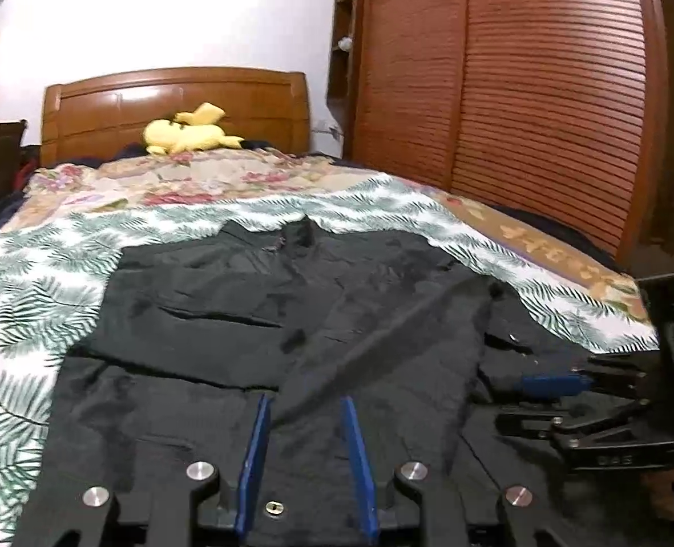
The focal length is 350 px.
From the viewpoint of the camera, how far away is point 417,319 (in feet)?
0.985

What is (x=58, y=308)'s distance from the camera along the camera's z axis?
12.90 inches

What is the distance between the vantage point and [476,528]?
0.060m

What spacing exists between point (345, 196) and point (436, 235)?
0.351m

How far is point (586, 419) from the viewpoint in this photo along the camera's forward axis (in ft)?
0.503

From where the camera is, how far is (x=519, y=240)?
2.262ft

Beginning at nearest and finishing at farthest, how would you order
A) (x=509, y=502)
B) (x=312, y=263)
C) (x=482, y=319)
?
(x=509, y=502) → (x=482, y=319) → (x=312, y=263)

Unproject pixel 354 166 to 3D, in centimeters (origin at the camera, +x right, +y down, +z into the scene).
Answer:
(7.9, -45.7, 145.5)

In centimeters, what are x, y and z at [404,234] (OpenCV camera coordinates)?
(11.5, -6.8, 58.6)

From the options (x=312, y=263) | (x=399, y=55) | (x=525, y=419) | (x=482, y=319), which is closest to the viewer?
(x=525, y=419)

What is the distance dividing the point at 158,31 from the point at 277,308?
186.9cm

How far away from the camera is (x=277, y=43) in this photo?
66.54 inches

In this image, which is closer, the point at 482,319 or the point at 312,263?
the point at 482,319

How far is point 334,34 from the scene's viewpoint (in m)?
1.795

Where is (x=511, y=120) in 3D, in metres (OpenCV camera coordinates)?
(0.535, -0.478, 0.908)

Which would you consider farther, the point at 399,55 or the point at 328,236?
the point at 399,55

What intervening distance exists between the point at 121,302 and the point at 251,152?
1.340 metres

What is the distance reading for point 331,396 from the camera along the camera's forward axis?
0.226 m

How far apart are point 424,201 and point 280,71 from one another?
1.452 meters

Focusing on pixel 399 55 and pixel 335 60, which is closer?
pixel 399 55

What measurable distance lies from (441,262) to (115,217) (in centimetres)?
68.6

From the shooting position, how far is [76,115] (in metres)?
1.240

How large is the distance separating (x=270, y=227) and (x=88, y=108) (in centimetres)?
143.2
